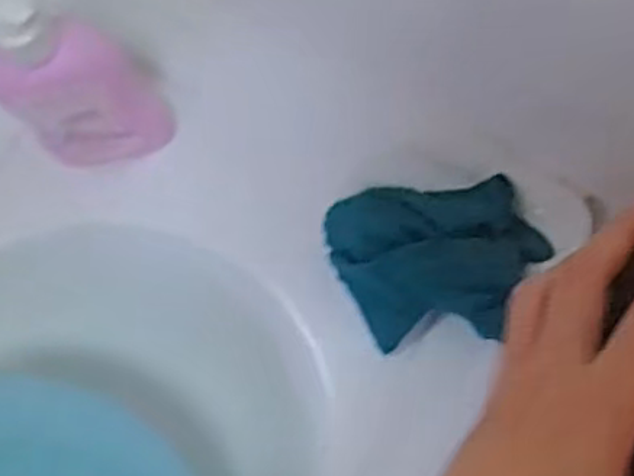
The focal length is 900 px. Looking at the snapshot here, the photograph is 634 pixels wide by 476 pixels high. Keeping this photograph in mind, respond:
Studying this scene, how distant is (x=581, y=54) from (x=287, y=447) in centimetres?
32.6

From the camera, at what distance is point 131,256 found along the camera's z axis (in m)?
0.664

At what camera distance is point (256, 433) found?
634 mm

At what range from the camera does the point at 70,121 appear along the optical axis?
1.862ft

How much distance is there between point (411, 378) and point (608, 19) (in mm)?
257

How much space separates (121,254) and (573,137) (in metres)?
0.328

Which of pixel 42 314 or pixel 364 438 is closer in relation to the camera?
pixel 364 438

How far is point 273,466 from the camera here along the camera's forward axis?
24.65 inches

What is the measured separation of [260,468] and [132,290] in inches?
6.12

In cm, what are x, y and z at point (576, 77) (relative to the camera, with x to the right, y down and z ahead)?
(16.8, -10.3, 56.6)

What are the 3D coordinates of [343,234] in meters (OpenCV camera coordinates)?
(0.017, -0.002, 0.568)

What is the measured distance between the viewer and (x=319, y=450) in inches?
22.67

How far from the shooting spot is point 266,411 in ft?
2.071

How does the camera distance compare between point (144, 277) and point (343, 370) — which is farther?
point (144, 277)

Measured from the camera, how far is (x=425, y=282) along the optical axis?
0.550 metres

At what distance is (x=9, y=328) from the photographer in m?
0.654

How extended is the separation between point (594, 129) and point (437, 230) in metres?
0.121

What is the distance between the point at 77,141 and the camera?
600mm

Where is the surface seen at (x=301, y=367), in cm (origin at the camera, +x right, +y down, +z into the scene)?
(-0.9, 8.6, 60.0)
